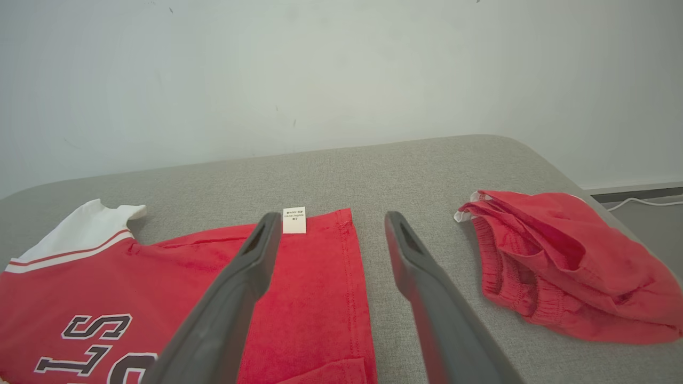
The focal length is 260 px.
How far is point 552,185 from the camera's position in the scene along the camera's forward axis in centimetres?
34.5

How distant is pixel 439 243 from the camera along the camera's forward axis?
271 mm

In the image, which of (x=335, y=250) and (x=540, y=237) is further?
(x=335, y=250)

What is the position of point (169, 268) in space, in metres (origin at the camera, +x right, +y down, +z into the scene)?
(-0.174, 0.080, 0.263)

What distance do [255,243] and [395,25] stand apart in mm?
517

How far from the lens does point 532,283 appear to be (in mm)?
205

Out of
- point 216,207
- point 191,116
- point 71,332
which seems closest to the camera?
point 71,332

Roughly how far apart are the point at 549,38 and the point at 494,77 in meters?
0.11

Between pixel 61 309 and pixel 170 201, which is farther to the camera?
pixel 170 201

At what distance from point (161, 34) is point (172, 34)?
20mm

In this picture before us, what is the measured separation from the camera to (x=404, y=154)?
0.43 m

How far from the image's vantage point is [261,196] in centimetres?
35.5

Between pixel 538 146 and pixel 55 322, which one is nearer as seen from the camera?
pixel 55 322

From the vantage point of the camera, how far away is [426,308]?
0.226 ft

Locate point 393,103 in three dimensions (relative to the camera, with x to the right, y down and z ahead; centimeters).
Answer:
(11.2, -18.3, 56.2)

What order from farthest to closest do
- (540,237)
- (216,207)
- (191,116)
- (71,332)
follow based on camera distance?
1. (191,116)
2. (216,207)
3. (71,332)
4. (540,237)

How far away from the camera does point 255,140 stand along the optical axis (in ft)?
1.99

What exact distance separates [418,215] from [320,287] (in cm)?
14.0

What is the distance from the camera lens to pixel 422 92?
1.796 feet

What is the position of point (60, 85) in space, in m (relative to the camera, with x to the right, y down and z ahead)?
(-0.591, -0.220, 0.522)

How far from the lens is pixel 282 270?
254 mm

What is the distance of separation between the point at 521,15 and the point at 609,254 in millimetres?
470

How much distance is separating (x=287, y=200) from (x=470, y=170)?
0.26m
